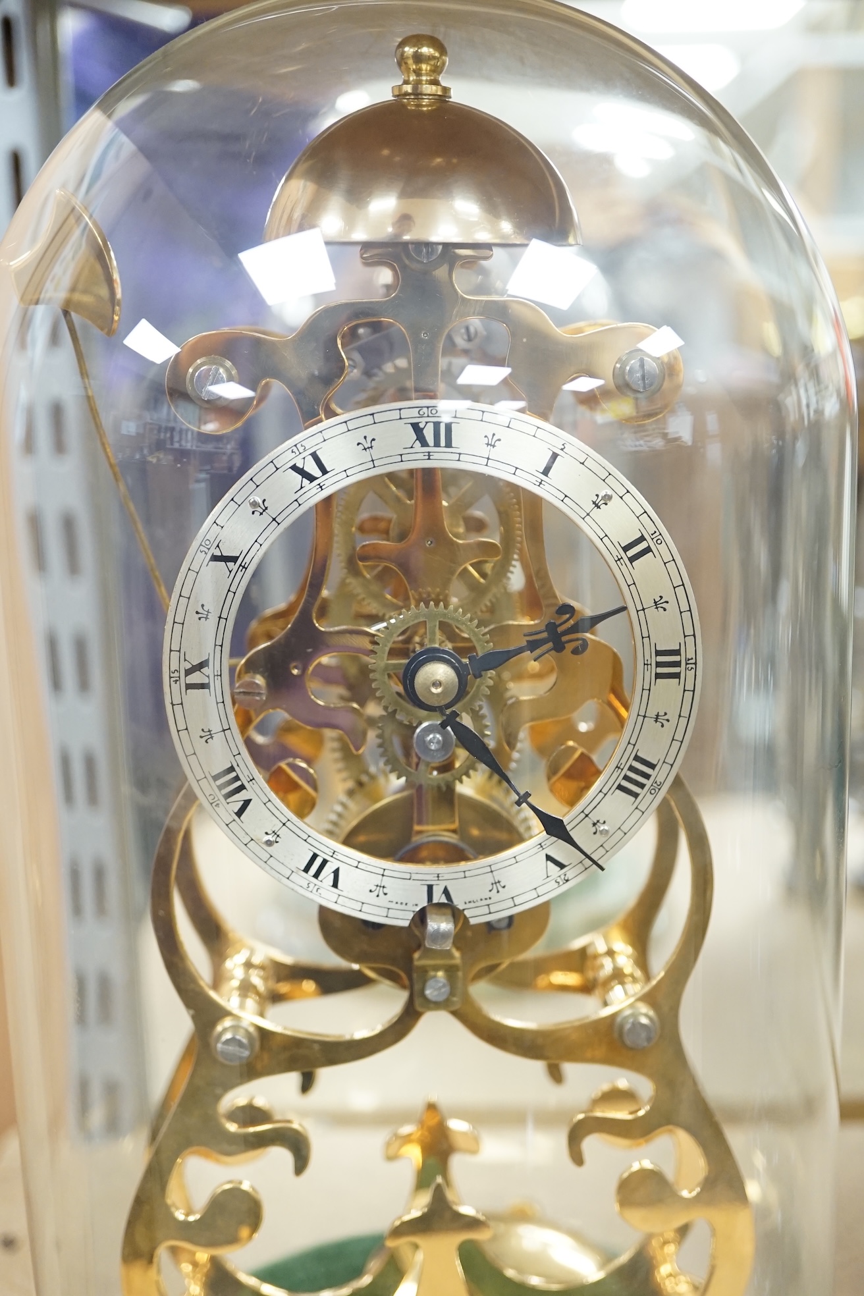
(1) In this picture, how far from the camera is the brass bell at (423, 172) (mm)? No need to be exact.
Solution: around 399 mm
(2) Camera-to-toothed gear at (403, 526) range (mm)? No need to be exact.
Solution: around 433 mm
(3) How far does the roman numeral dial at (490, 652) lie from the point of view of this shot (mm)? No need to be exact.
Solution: around 404 mm
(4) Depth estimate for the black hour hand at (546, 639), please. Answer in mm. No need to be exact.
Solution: around 411 mm
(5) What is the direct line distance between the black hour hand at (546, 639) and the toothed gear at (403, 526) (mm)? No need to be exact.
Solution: around 46 mm
